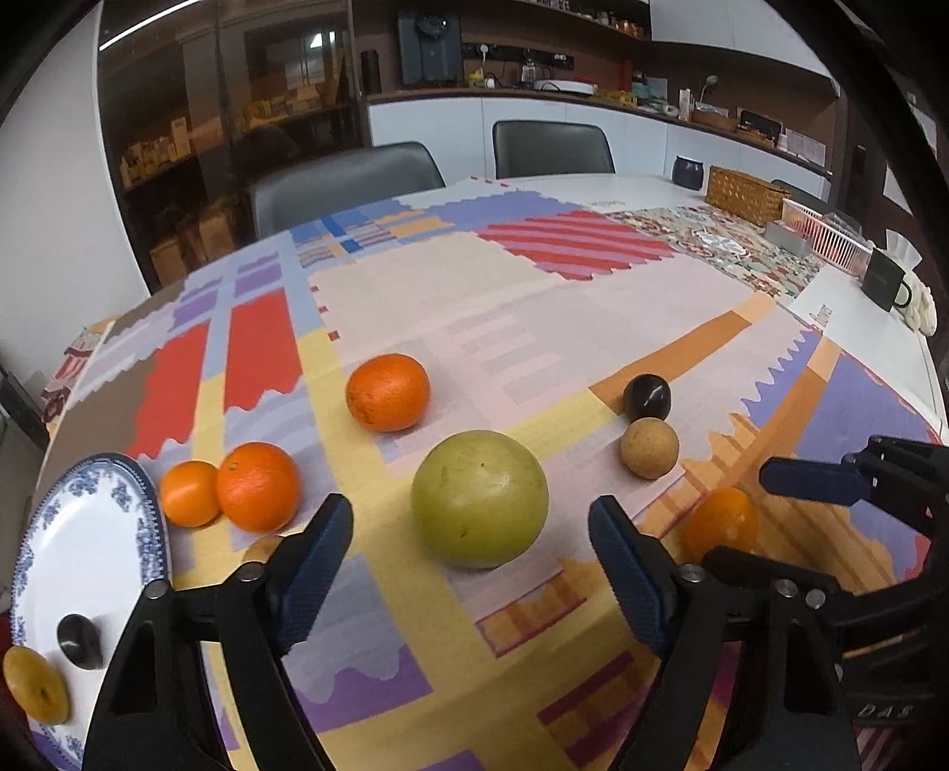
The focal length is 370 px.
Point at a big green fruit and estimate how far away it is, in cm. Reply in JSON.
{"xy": [479, 488], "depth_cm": 10.7}
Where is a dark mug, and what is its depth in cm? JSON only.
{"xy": [687, 172], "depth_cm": 68.4}
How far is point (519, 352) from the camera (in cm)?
21.9
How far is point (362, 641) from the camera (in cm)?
10.7
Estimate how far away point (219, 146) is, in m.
0.699
